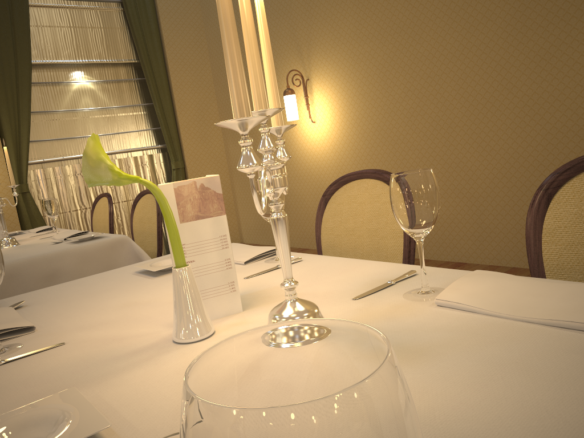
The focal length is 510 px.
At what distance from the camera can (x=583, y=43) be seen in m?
2.96

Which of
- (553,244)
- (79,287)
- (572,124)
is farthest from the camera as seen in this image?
(572,124)

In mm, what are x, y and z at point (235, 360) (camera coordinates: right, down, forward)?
(-24, 59, 210)

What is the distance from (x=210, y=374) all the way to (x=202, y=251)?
0.77 metres

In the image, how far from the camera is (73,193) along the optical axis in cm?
535

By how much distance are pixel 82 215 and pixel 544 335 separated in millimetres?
5387

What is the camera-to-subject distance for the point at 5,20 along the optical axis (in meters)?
4.80

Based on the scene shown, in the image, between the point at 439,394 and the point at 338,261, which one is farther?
the point at 338,261

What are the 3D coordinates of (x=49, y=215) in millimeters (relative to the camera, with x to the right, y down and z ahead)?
(-1429, -22, 2985)

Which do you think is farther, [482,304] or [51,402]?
[482,304]

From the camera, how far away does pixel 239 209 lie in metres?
6.28

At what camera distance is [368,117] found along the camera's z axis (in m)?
4.35

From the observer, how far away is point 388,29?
4.01 m

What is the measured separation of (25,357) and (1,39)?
4876 millimetres

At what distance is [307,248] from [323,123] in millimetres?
1360

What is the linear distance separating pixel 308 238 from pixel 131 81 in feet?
8.89

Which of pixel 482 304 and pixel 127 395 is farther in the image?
pixel 482 304

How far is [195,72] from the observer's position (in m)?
6.01

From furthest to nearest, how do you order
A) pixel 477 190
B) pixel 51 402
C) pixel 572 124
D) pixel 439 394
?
pixel 477 190
pixel 572 124
pixel 51 402
pixel 439 394

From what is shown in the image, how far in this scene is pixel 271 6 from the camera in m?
5.05

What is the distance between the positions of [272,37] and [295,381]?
5.26 meters

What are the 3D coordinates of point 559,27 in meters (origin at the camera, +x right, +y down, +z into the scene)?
(1.61, -1.15, 3.04)

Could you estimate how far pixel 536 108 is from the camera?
3.25 meters
